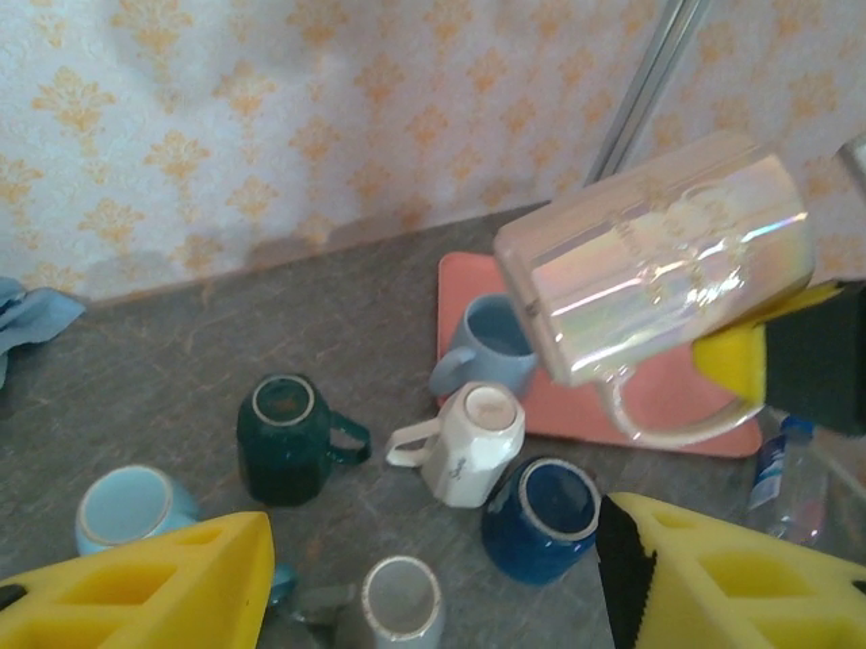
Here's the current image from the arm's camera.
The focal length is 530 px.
Which direction would be a mistaken instruction for sliding from the dark green mug at 287,453 over to the cream mug at 647,260 in this image, right or left?
Left.
Which half, top or bottom, does the cream mug at 647,260 occupy after the frame is given a three-quarter turn anticlockwise?
Bottom.
